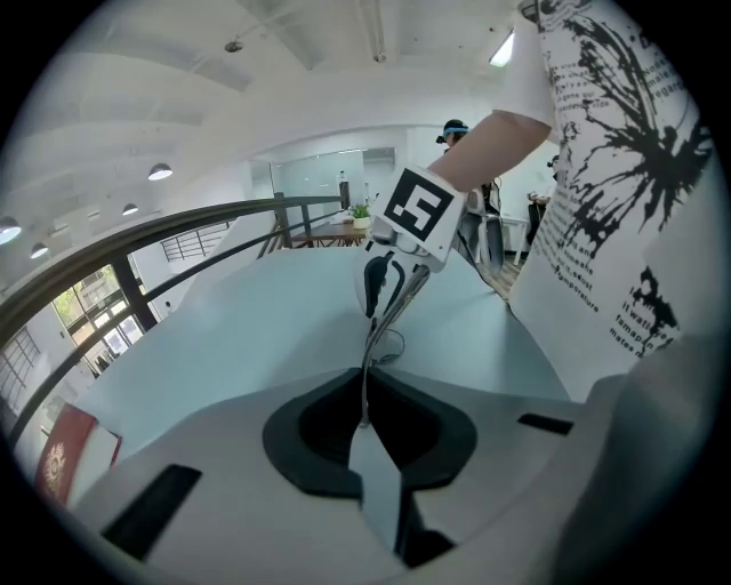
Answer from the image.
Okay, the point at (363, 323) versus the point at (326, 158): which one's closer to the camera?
I'd say the point at (363, 323).

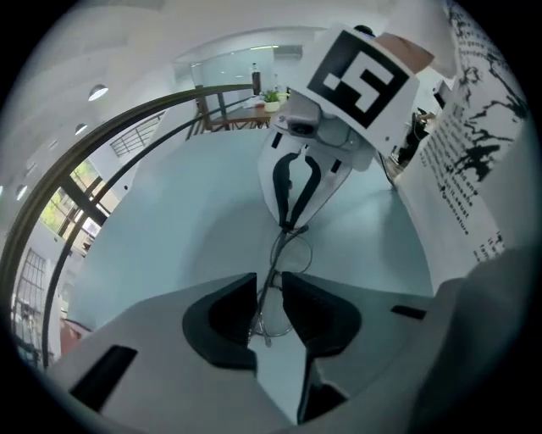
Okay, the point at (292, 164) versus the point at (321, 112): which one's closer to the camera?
I'd say the point at (321, 112).

